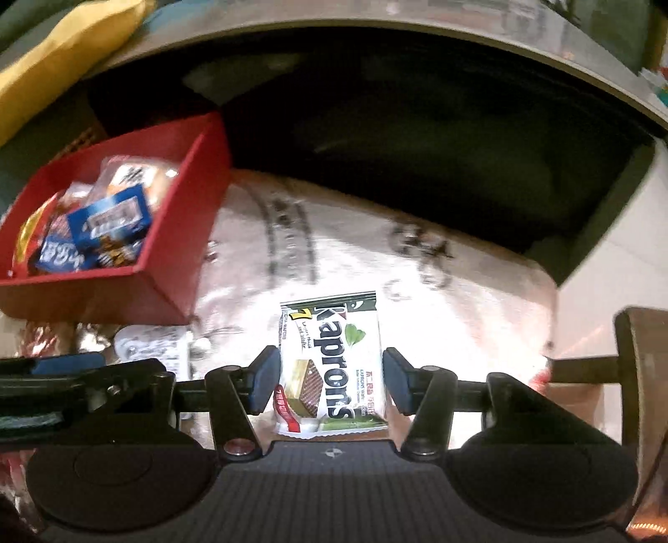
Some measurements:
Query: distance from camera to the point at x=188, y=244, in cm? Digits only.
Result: 20.9
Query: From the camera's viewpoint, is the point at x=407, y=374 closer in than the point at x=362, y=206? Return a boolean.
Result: true
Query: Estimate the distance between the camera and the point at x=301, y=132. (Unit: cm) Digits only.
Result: 22.6
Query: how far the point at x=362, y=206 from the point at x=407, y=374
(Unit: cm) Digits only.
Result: 18.2
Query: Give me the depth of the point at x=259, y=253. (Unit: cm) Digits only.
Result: 23.8
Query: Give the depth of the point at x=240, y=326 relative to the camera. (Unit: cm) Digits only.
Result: 20.2
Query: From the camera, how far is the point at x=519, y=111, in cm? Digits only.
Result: 13.2
